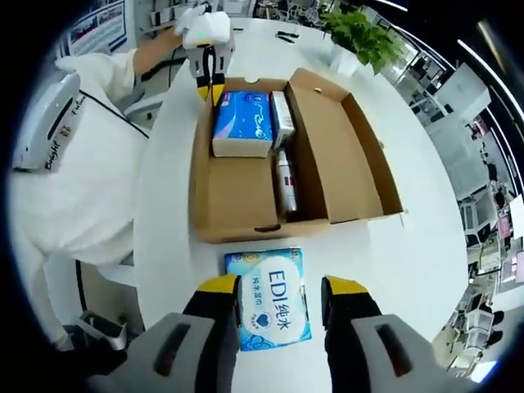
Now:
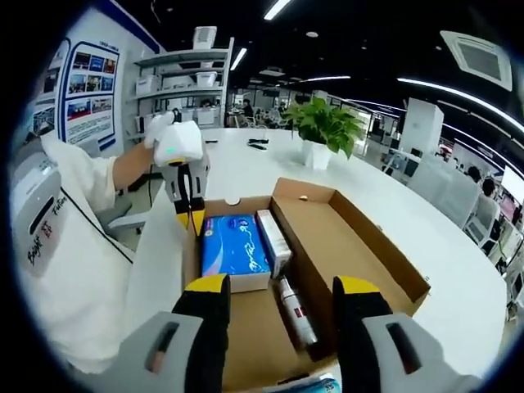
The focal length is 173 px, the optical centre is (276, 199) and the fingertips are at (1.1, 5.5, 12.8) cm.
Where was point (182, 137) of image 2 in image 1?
[211, 25]
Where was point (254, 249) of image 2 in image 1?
[262, 120]
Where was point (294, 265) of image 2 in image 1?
[294, 142]
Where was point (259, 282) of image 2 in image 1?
[260, 149]
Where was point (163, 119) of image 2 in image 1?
[194, 11]
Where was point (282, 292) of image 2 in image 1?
[278, 161]
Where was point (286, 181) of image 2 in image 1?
[304, 71]
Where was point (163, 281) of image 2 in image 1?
[175, 148]
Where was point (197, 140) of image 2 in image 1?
[226, 27]
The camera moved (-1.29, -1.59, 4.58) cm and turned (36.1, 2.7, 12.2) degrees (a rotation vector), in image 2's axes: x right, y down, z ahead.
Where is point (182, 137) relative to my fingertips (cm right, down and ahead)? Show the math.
In image 1: (211, 25)
Lens distortion: too large to triangulate
Depth by eye ≈ 19.2 cm
Right of the camera ≈ -12.4 cm
Down from the camera ≈ -8.1 cm
Offset = (right, down, depth) − fingertips = (-12.4, -8.1, 19.2) − (1.1, 5.5, 12.8) = (-13.5, -13.6, 6.4) cm
If I closed now, would that point be between the fingertips? no
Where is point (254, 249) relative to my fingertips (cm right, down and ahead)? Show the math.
In image 1: (262, 120)
Lens distortion: too large to triangulate
Depth by eye ≈ 25.7 cm
Right of the camera ≈ -3.4 cm
Down from the camera ≈ 7.7 cm
Offset = (right, down, depth) − fingertips = (-3.4, 7.7, 25.7) − (1.1, 5.5, 12.8) = (-4.5, 2.2, 12.9) cm
If I closed now, would that point be between the fingertips? no
